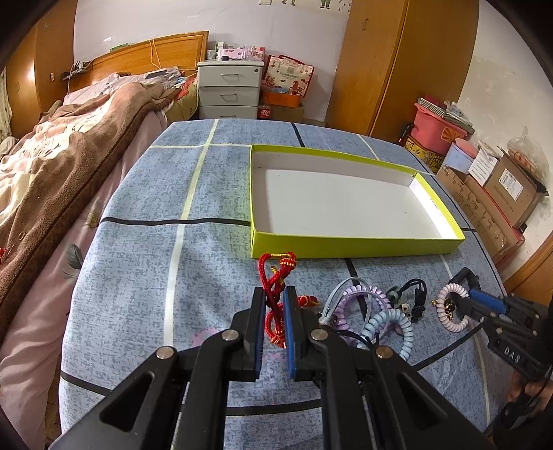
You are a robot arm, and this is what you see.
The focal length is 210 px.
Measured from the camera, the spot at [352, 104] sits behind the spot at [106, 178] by 706 mm.
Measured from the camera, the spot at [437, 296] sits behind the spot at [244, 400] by 69 mm.
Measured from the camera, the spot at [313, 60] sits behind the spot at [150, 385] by 1188 mm.
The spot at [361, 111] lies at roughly 1024 mm from the camera.
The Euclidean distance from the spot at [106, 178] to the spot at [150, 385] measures 557 mm.
